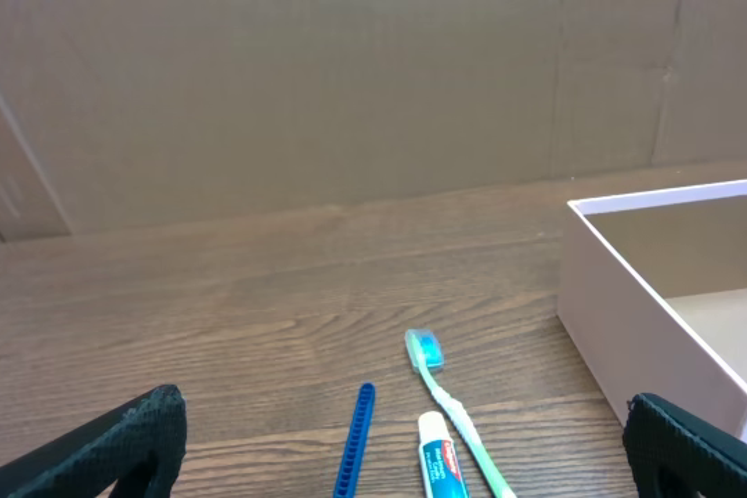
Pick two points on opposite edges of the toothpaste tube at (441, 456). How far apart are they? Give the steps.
Real size ~ 2.0 cm
Edges: (420, 463), (455, 452)
Size in pixels = sqrt((455 - 420)**2 + (463 - 452)**2) = 37 px
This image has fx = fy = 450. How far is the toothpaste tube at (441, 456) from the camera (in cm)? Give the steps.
Distance = focal length * real size / size in pixels = 450 * 2.0 / 37 = 24.3 cm
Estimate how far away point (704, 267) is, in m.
0.360
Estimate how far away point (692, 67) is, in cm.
56.1
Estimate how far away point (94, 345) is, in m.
0.393
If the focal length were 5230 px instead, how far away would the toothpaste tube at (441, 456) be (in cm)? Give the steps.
Distance = focal length * real size / size in pixels = 5230 * 2.0 / 37 = 282.7 cm
